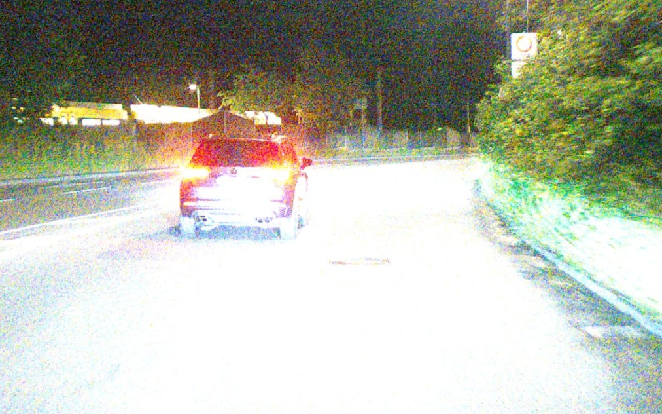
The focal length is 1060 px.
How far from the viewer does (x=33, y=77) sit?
42.6m

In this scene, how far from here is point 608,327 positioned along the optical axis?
29.6 feet

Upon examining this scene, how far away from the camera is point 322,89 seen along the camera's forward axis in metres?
75.3

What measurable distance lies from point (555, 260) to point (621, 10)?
3.83 metres

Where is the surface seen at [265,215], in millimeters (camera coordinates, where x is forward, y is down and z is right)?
(15146, 110, -933)

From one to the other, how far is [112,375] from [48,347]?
1.25m

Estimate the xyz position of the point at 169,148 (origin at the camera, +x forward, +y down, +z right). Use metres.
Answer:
(52.20, -2.77, -7.96)

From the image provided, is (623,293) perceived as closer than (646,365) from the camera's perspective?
No

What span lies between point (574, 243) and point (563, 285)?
2.26 feet

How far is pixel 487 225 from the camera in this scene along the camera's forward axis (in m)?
19.6

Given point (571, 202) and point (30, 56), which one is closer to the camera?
point (571, 202)

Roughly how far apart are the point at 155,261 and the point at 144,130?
1436 inches

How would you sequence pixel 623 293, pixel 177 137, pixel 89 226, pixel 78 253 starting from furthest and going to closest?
1. pixel 177 137
2. pixel 89 226
3. pixel 78 253
4. pixel 623 293

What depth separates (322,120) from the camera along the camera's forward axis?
7331cm

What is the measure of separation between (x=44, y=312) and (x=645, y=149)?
21.0ft

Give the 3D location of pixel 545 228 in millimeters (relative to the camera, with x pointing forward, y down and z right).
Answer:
(14549, 280, 2950)

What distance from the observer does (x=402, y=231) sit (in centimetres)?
1830

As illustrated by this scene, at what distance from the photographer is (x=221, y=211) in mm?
15052

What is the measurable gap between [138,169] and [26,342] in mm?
35681

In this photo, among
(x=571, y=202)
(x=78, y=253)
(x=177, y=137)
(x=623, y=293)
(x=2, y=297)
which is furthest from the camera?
(x=177, y=137)

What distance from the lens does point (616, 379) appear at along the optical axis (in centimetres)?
711

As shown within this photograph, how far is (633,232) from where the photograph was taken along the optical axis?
30.6 ft

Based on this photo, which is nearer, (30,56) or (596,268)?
(596,268)
